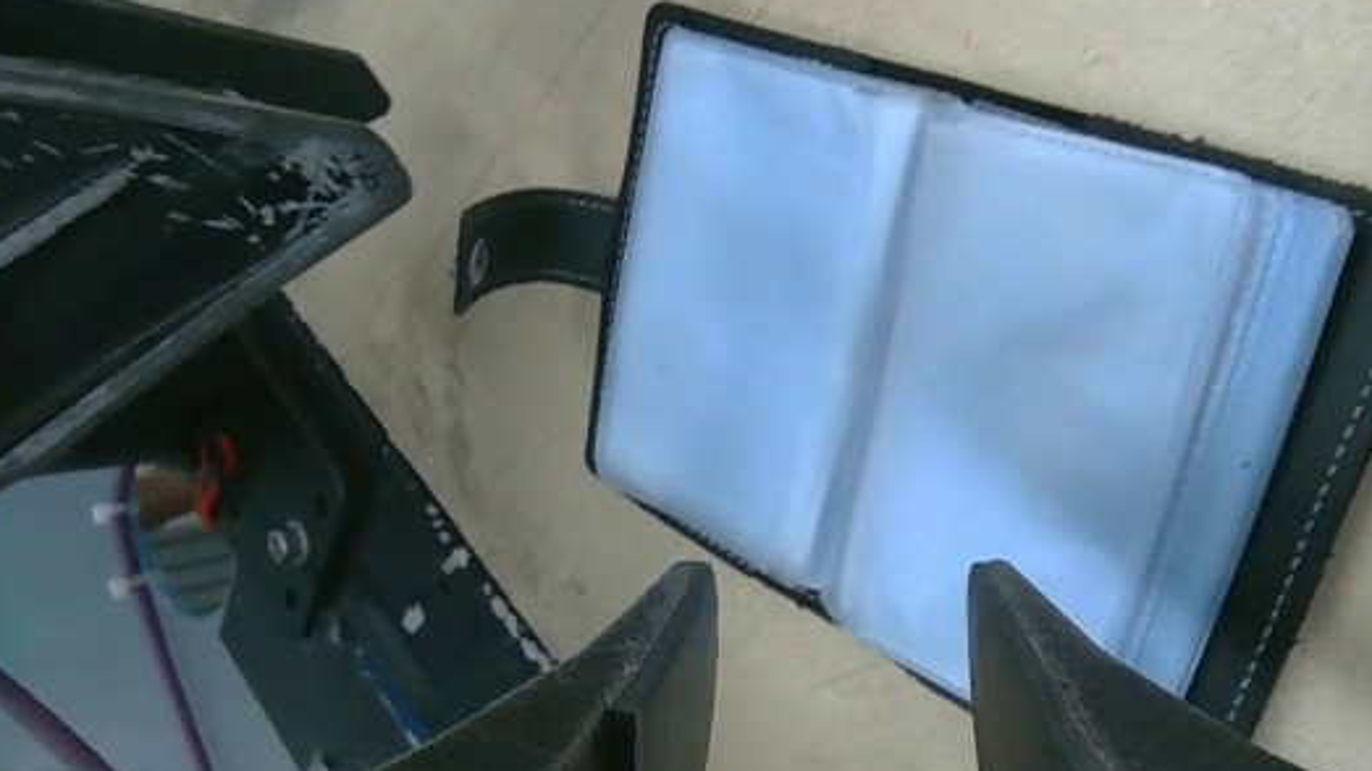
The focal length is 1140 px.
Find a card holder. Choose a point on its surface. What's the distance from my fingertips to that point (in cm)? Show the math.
Where the fingertips would meet: pixel (840, 584), depth ~ 15.0 cm
Card holder: pixel (990, 318), depth ~ 18.5 cm
Ahead = object depth - fingertip depth = 18.5 - 15.0 = 3.5 cm
Right of the fingertips ~ 2.4 cm
Down from the fingertips ~ -3.9 cm
Distance = sqrt(ahead**2 + right**2 + down**2) = sqrt(3.5**2 + 2.4**2 + (-3.9)**2) = 5.8 cm
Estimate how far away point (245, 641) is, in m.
0.383
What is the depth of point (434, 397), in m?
0.308
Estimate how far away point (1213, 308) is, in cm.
16.1
